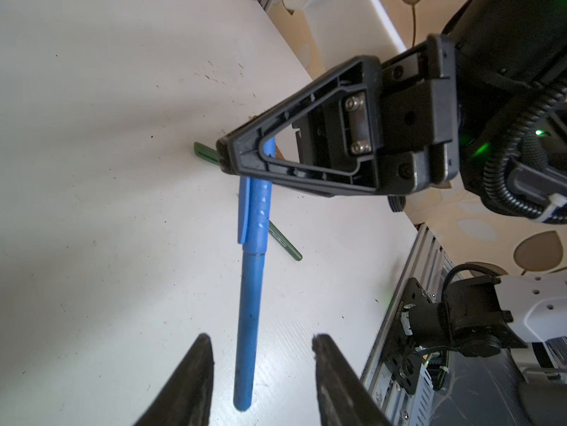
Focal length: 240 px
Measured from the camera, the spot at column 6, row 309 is 16 cm away.
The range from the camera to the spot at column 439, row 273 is 60 cm.
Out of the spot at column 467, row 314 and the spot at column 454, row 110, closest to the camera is the spot at column 454, row 110.
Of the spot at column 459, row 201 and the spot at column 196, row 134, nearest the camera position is the spot at column 196, row 134.
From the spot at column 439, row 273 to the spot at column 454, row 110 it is 59 cm.
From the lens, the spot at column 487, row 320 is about 33 cm away.
